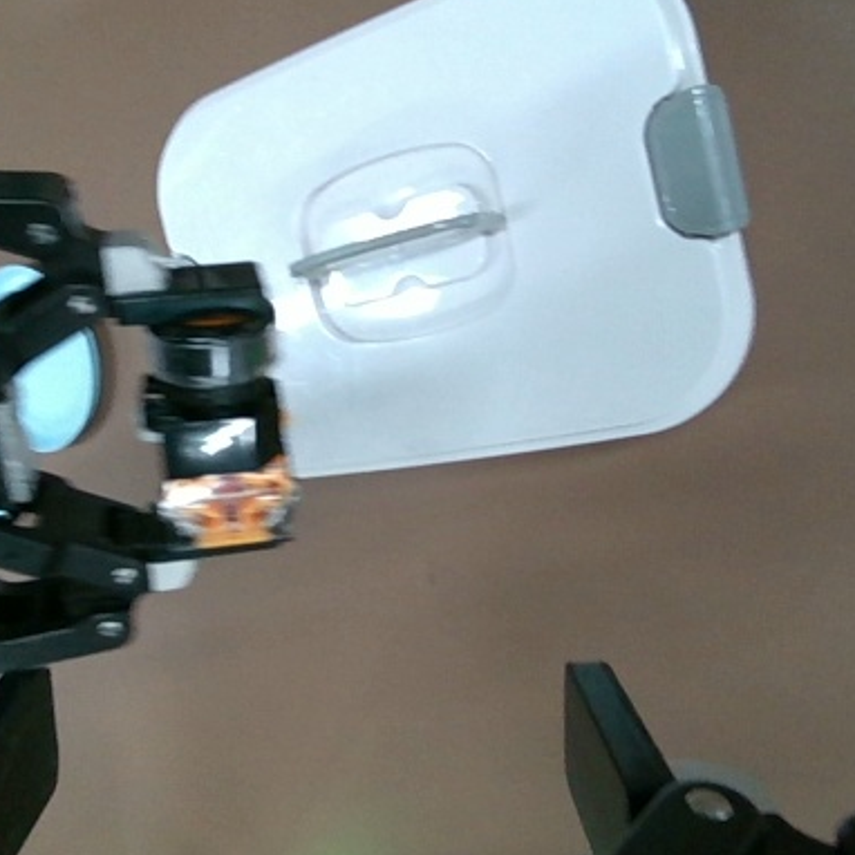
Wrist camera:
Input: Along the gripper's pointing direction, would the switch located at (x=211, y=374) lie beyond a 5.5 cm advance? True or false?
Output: True.
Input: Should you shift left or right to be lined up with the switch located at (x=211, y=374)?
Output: Left.
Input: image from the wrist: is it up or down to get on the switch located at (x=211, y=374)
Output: Up.
